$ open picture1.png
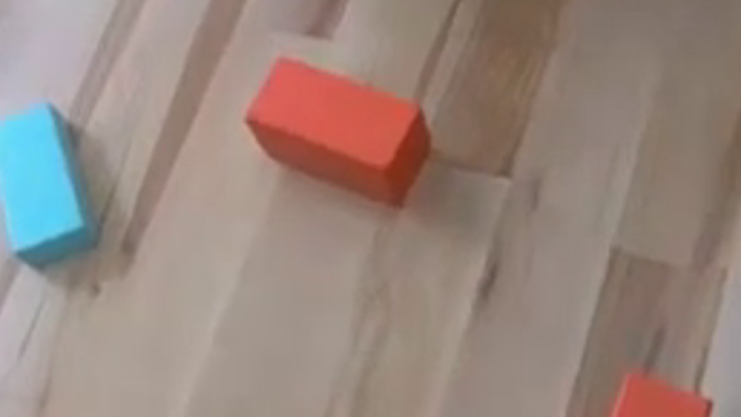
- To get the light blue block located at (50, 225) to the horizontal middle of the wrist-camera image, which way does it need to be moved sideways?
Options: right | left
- right
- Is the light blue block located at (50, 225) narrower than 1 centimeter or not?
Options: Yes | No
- No
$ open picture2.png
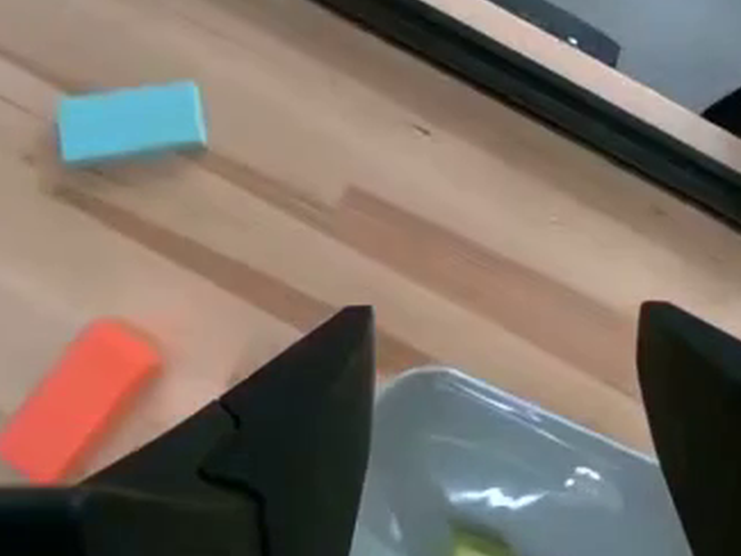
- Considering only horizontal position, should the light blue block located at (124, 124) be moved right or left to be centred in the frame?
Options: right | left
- right
